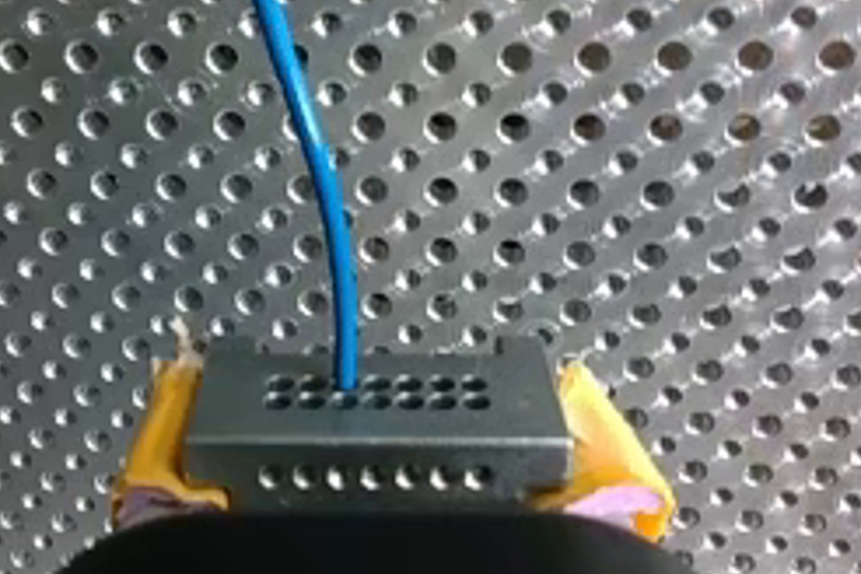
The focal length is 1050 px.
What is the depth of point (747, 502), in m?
0.345
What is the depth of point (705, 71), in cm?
27.5
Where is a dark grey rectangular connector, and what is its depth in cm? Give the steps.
Pixel: (446, 435)
Edges: (190, 425), (565, 425)
Apparent size = 565 - 190 = 375 px
Actual size ≈ 4.3 cm
Depth = focal length * actual size / apparent size = 1050 * 4.3 / 375 = 12.0 cm
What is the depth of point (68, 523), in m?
0.394
